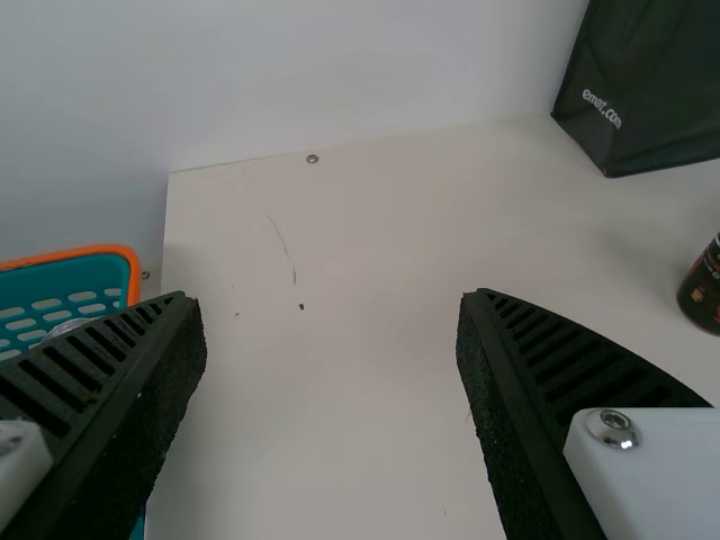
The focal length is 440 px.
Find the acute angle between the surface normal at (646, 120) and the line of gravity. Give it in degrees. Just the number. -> 88
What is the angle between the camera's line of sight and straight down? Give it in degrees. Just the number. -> 37
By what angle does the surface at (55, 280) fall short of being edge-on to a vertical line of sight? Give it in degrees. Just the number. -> 9
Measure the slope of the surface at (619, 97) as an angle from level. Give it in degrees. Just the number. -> 88
